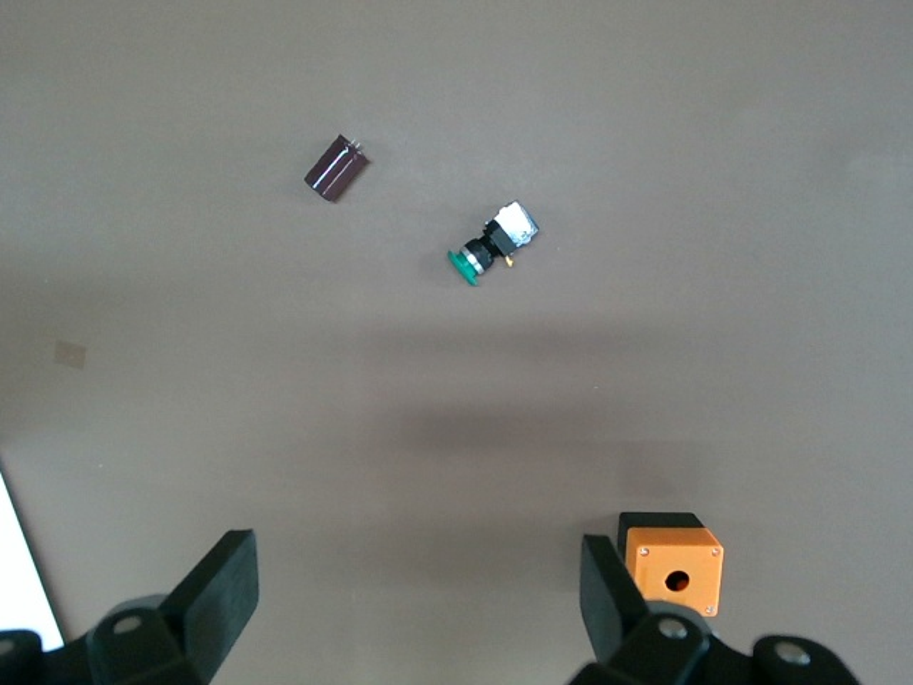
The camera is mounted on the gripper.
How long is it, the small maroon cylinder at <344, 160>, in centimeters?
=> 5.4 centimeters
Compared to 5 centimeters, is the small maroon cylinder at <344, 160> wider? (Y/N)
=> N
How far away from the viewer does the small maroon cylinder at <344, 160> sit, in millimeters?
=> 471 millimeters
